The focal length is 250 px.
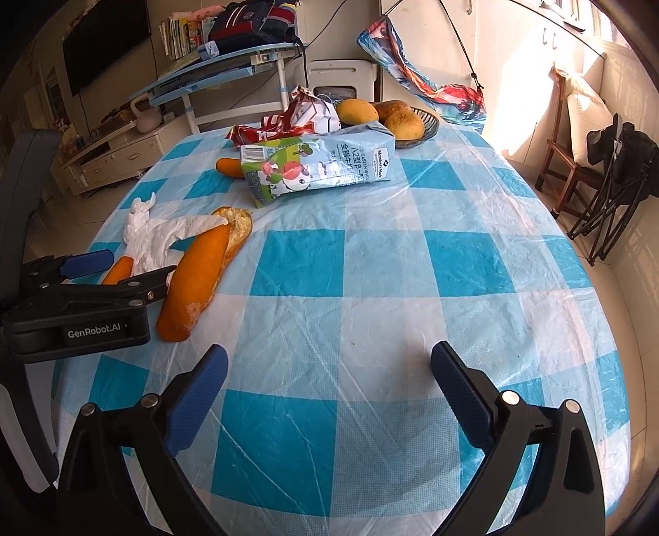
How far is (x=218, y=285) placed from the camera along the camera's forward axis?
14.9 cm

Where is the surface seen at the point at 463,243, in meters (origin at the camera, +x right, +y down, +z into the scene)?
(0.093, -0.024, 0.157)

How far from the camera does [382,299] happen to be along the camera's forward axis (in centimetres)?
13.6

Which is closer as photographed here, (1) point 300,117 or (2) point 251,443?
(2) point 251,443

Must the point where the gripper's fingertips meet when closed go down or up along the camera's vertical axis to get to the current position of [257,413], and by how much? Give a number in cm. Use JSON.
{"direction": "down", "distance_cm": 2.7}

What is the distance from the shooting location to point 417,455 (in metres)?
0.08

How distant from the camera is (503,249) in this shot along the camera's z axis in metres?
0.15

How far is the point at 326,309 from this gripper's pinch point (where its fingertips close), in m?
0.02

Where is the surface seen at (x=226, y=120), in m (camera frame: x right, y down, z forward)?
(-0.633, -0.957, 1.243)

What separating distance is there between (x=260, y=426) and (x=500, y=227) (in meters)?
0.21

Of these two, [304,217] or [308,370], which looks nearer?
[308,370]

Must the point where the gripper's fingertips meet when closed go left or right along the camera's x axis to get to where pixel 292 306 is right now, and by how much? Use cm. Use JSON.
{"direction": "left", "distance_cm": 2.2}

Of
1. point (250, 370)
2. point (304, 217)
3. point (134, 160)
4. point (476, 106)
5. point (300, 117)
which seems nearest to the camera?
point (250, 370)

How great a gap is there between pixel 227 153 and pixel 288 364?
0.897 ft

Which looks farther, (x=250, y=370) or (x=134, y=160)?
(x=134, y=160)

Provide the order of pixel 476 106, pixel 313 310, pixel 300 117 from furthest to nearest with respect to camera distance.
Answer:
pixel 476 106
pixel 300 117
pixel 313 310

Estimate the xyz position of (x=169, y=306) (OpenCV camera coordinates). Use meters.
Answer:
(-0.091, 0.017, 0.123)

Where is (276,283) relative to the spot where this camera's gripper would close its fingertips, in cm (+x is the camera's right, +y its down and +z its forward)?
(-3.2, -3.3, 1.8)

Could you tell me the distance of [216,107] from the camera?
1.18m

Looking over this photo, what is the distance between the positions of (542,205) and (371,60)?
3.545 ft

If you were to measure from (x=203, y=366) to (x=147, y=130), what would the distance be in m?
1.61

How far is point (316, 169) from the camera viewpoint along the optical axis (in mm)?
181

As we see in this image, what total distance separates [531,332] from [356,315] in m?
0.11

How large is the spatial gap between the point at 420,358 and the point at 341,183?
0.14m

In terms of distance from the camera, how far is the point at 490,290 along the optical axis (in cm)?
13.1

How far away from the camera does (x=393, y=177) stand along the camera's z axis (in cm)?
21.2

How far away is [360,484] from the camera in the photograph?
7.9cm
